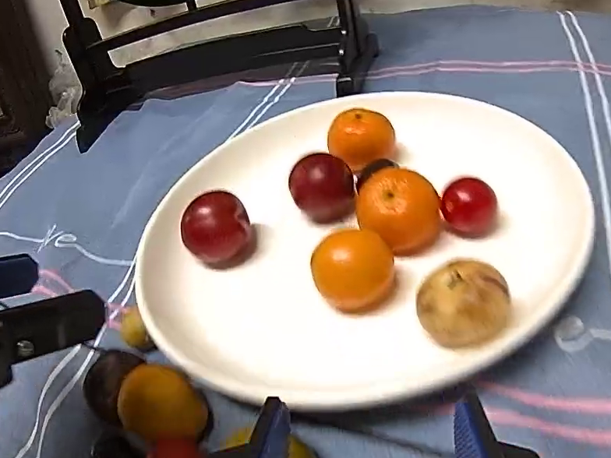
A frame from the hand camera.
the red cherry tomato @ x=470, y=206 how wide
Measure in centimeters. Around 3.0 centimeters across.
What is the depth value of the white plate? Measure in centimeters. 23.9 centimeters, roughly.
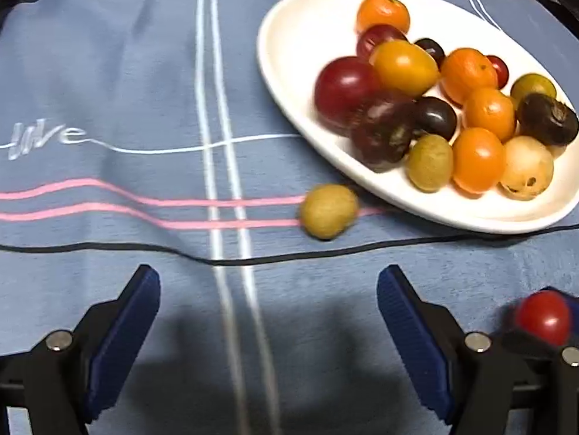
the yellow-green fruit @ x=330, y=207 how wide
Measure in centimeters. Around 2.8 centimeters across.
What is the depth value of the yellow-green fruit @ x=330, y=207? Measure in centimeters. 16.2 centimeters, roughly.
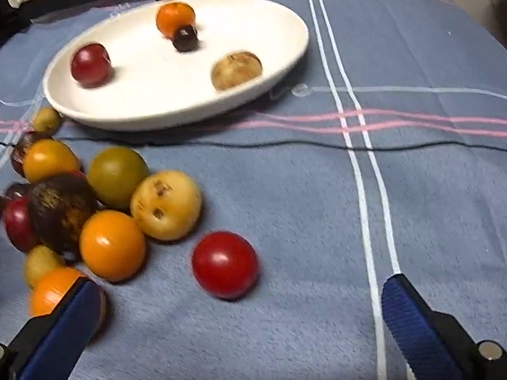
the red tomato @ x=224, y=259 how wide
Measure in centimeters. Around 3.2 centimeters across.
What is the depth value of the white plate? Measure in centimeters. 29.4 centimeters, roughly.
